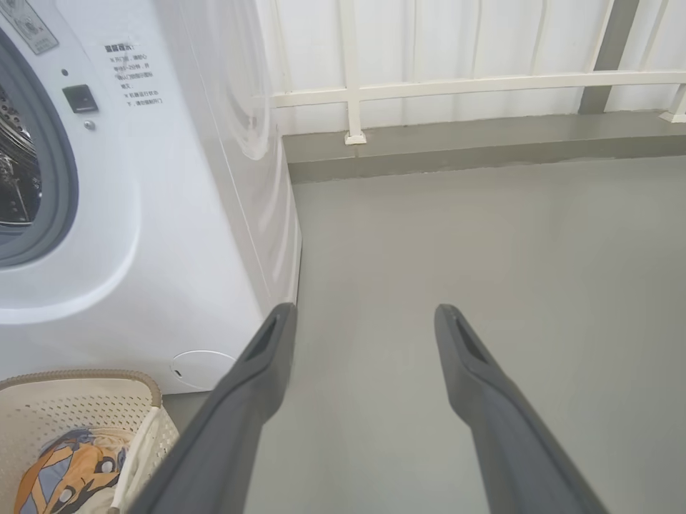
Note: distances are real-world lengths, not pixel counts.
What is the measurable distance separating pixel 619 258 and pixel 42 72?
91.3cm

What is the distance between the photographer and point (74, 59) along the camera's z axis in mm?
270

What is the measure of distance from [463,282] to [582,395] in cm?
27.0

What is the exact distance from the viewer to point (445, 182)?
3.233ft

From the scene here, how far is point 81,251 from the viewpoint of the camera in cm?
38.8

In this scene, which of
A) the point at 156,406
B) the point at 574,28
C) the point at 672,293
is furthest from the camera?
the point at 574,28

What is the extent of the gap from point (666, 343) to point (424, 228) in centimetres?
48.6

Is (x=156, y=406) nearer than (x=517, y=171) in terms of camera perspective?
Yes

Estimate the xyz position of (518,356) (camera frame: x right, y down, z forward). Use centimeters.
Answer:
(27.7, 15.9, 55.1)

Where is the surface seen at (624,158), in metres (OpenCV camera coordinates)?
(0.832, -0.293, 1.003)

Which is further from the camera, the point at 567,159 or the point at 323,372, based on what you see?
the point at 567,159

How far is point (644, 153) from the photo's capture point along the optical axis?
1000 mm

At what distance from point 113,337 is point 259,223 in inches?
9.24

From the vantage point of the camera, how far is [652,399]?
0.47m

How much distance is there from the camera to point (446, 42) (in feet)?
3.21

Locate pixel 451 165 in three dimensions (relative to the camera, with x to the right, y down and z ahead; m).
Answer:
(0.331, -0.277, 1.072)

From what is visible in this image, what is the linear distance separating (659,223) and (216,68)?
0.94 m

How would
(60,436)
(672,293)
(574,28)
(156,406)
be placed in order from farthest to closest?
1. (574,28)
2. (672,293)
3. (60,436)
4. (156,406)

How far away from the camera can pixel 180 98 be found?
277mm

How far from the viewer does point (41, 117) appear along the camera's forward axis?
0.973ft

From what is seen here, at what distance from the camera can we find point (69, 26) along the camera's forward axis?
0.25m

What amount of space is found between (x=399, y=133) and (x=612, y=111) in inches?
28.33

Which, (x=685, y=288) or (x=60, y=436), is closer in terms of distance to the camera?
(x=60, y=436)
